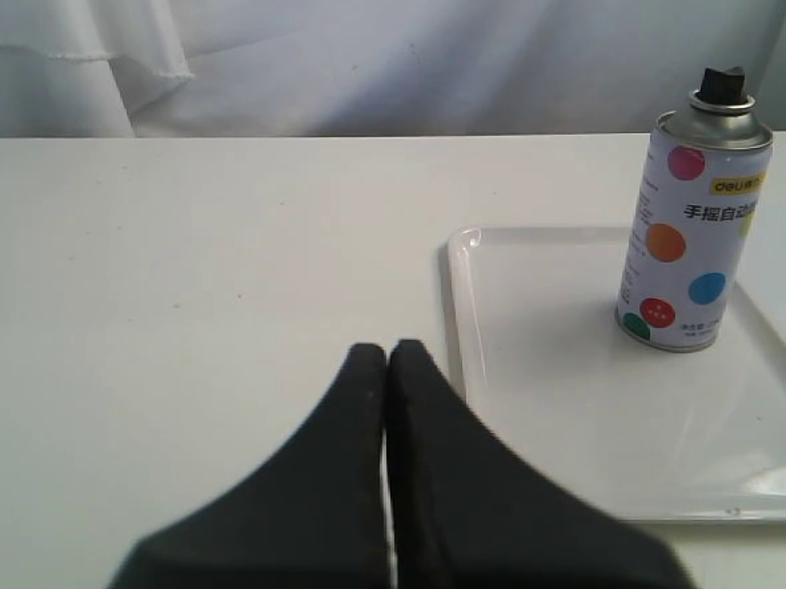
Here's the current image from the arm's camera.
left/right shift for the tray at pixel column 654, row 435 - Right 142 millimeters
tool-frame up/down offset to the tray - Down 146 millimeters
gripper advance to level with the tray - 188 millimeters
